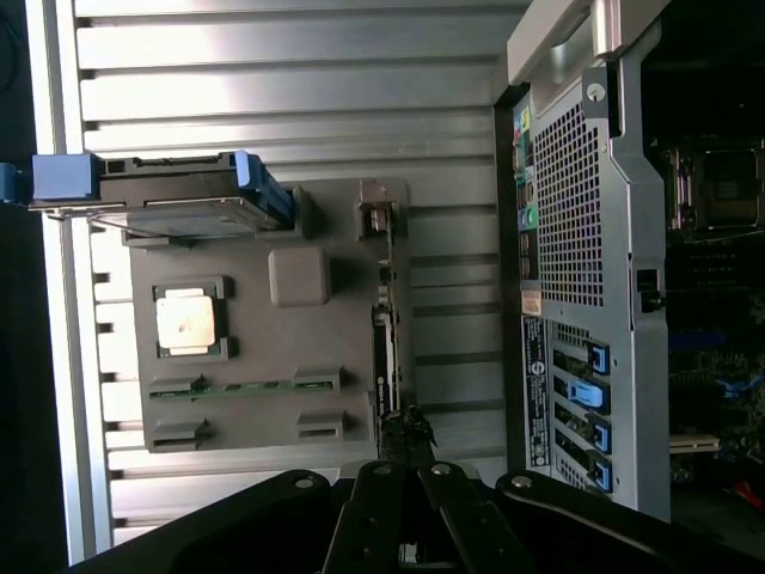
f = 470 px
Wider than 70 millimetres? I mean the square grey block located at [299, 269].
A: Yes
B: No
B
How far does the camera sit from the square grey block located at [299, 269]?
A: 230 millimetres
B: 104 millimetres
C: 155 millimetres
A
